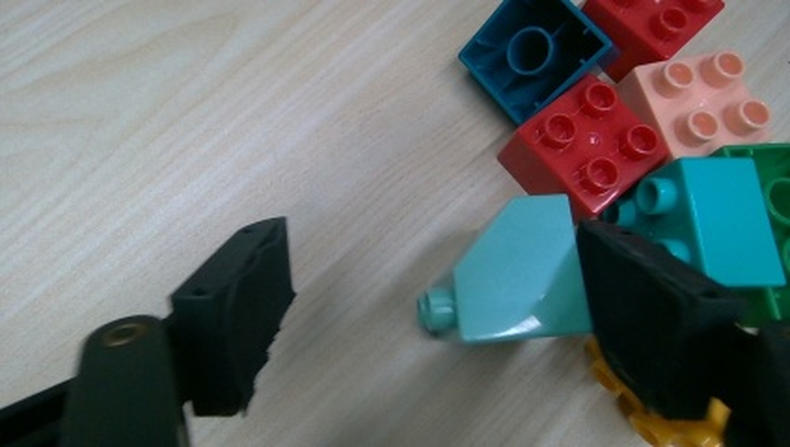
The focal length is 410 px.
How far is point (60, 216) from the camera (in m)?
0.118
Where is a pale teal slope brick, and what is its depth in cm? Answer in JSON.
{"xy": [513, 274], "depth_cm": 8.3}
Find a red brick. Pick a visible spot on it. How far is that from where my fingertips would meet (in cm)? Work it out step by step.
Where the fingertips would meet: at (429, 250), depth ~ 11.4 cm
Red brick: at (587, 144), depth ~ 11.2 cm
Ahead = object depth - fingertip depth = 11.2 - 11.4 = -0.2 cm
Right of the fingertips ~ 4.4 cm
Down from the fingertips ~ -3.0 cm
Total distance = sqrt(ahead**2 + right**2 + down**2) = sqrt((-0.2)**2 + 4.4**2 + (-3.0)**2) = 5.3 cm
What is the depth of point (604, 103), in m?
0.114
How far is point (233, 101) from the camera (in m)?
0.130
